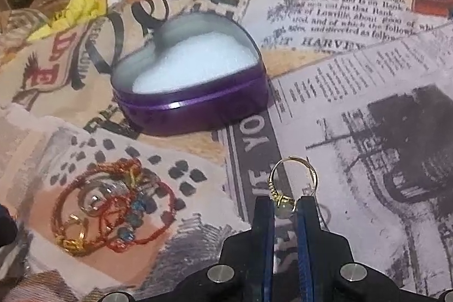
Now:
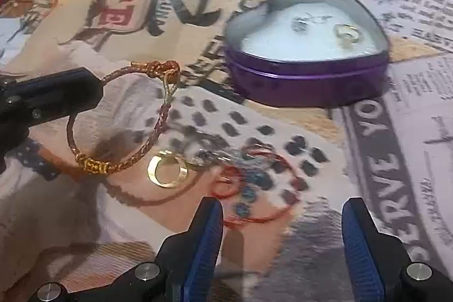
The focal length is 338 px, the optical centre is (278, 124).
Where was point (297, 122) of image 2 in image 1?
[183, 148]
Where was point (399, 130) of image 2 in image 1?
[281, 140]
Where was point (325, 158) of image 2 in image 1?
[203, 178]
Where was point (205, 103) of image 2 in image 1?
[105, 142]
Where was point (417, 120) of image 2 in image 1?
[301, 127]
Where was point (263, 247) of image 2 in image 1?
[141, 265]
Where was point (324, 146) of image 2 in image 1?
[204, 166]
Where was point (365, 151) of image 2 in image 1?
[246, 165]
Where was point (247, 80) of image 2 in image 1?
[138, 116]
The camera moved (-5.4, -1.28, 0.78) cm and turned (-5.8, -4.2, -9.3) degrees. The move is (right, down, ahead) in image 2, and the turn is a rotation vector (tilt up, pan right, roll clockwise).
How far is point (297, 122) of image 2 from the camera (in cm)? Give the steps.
In image 1: (183, 148)
Lens distortion: small
Without the rotation = (183, 148) rotated by (5.8, 4.2, 9.3) degrees = (209, 100)
Disparity in x = 209 - 297 = -88 px
Pixels from centre = 209 - 278 = -69 px
Depth = (focal length × move right - pixels from centre × move ahead) / disparity = (338 × (-5.4) - (-69) × 0.78) / (-88) = (-1825.2 - (-53.82)) / (-88) = -1771.38 / (-88) = 20.1 cm
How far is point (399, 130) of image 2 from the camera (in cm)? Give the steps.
In image 1: (281, 140)
Lens distortion: too large to triangulate
Estimated depth ≈ 18.6 cm
